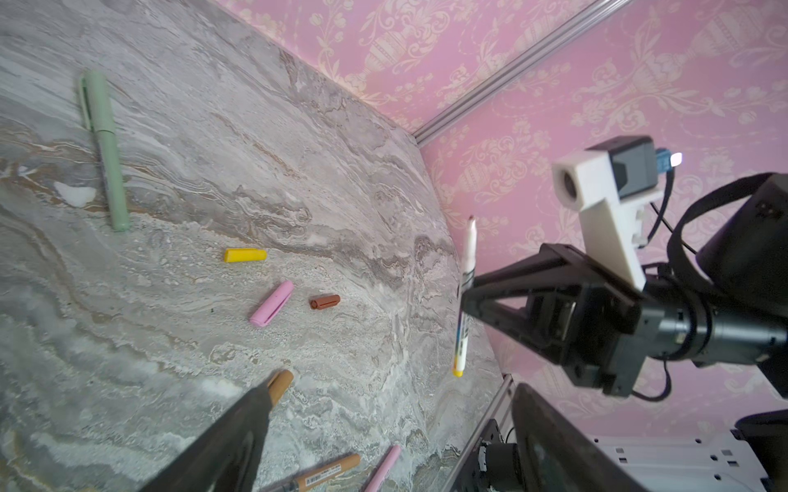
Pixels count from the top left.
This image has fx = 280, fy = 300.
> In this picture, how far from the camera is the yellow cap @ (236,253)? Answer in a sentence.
In this image, the depth of the yellow cap @ (236,253) is roughly 0.279 metres.
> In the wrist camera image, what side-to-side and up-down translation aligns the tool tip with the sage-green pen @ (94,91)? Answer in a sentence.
Depth aside, aligning with the sage-green pen needs a move of 0.247 metres left and 0.089 metres up.
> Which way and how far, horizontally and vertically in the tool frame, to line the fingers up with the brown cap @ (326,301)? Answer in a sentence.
In gripper coordinates, pointing the fingers straight at the brown cap @ (326,301) calls for a shift of 0.077 metres left and 0.131 metres down.
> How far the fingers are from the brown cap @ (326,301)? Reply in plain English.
Straight-line range from the fingertips to the brown cap @ (326,301): 0.266 metres.
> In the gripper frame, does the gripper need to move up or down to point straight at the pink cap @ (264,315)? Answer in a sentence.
For pointing at the pink cap @ (264,315), the required vertical shift in the gripper's frame is down.
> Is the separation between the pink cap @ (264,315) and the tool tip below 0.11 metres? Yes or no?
no
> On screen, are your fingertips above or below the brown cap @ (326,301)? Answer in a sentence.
The fingertips appear below the brown cap @ (326,301) in the photo.
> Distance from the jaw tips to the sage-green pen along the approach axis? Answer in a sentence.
The forward distance from the fingertips along the gripper's axis to the sage-green pen is 0.204 metres.
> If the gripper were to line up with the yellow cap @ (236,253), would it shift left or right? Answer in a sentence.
To reach the yellow cap @ (236,253), the hand has to go left.
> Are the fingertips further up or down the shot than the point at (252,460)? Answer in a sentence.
The fingertips are further up in the shot.
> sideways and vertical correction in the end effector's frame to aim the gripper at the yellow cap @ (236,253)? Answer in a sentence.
In gripper coordinates, pointing the fingers straight at the yellow cap @ (236,253) calls for a shift of 0.153 metres left and 0.048 metres down.
